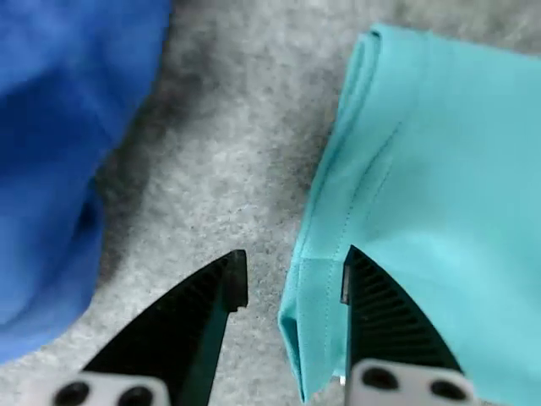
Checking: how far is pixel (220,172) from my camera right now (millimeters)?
127 mm

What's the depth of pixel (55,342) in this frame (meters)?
0.179 m

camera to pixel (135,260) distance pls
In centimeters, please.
14.9 cm

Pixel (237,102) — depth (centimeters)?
11.4 cm

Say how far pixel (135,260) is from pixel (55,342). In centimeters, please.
7.0 cm

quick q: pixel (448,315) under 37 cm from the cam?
yes

